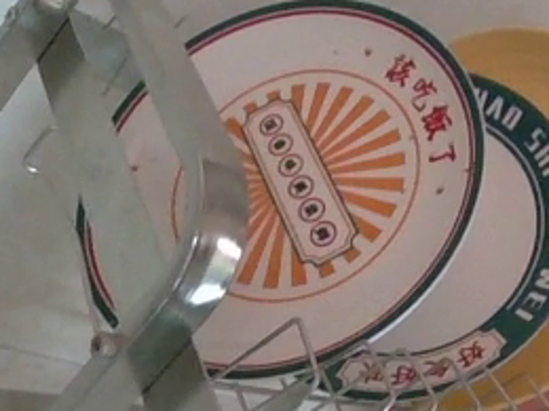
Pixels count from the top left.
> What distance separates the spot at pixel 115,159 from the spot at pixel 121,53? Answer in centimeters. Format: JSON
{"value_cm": 8.4}
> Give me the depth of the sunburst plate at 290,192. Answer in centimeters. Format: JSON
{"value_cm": 35.1}
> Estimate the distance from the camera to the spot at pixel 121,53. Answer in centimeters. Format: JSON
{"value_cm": 39.4}
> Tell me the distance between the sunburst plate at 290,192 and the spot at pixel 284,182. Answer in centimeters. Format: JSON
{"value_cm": 0.6}
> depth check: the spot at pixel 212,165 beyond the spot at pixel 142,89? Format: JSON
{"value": false}
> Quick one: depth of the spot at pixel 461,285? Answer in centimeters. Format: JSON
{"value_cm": 38.5}
